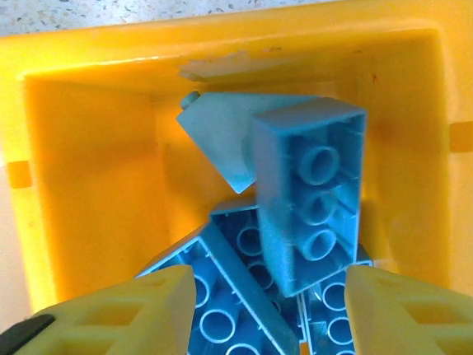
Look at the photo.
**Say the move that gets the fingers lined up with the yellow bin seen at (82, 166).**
left by 0.060 metres and up by 0.025 metres

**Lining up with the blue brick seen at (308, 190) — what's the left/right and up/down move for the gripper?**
right by 0.012 metres and up by 0.020 metres

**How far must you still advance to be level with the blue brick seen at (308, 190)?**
0.017 metres

